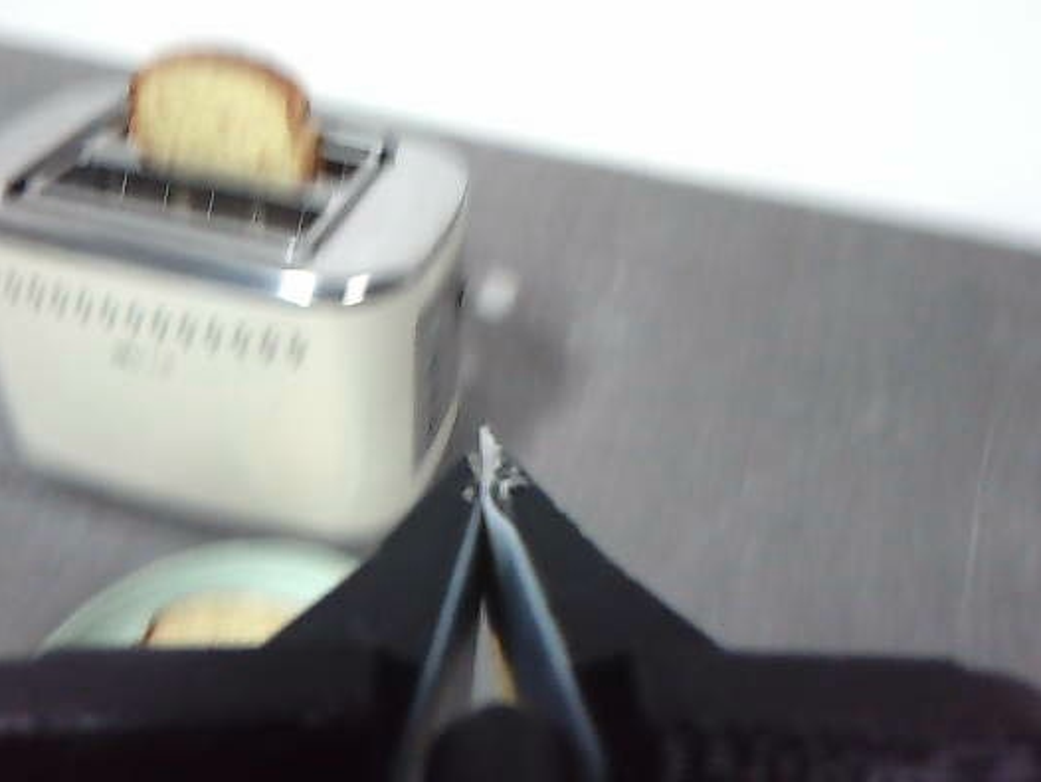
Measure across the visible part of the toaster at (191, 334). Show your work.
Actual span ≈ 18.8 cm
Endpoints: (157, 507), (224, 173)
Apparent span = √((224 − 157)² + (507 − 173)²) = 341 px
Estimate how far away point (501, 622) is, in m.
0.109
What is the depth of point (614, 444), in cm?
56.8
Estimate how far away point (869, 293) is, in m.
0.713
